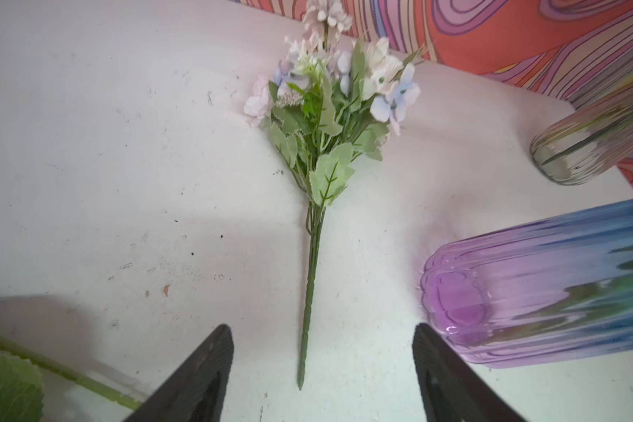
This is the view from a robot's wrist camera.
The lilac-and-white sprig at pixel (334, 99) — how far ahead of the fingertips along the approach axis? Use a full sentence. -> The gripper's remaining advance to be level with the lilac-and-white sprig at pixel (334, 99) is 17 cm.
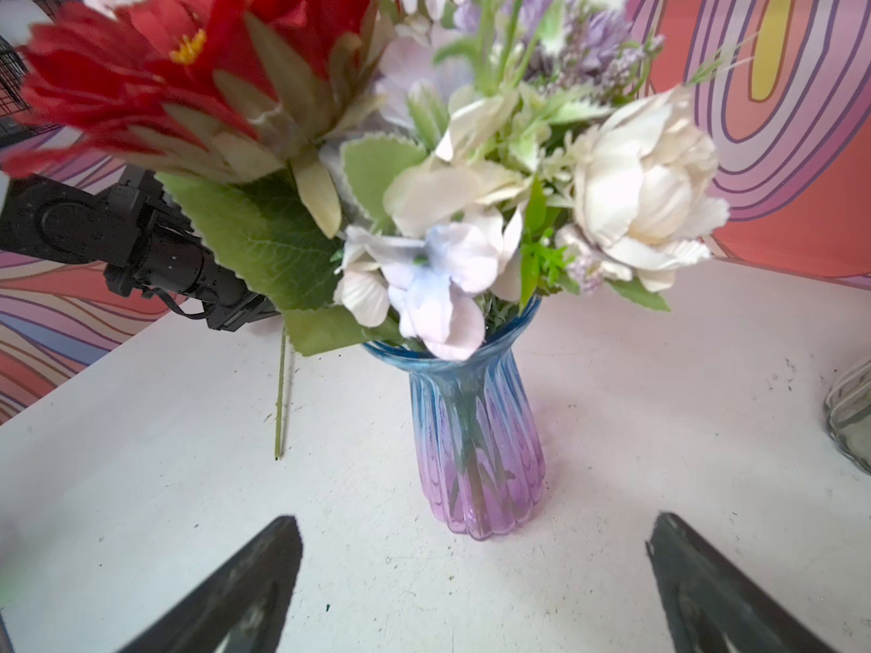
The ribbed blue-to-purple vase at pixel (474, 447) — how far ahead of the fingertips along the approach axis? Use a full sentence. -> The gripper's remaining advance to be level with the ribbed blue-to-purple vase at pixel (474, 447) is 11 cm.
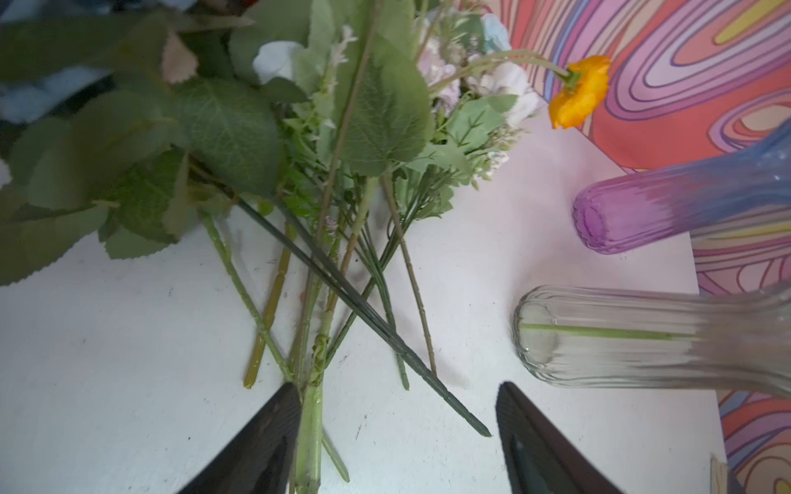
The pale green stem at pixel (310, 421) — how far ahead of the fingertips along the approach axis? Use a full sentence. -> The gripper's remaining advance to be level with the pale green stem at pixel (310, 421) is 6 cm.
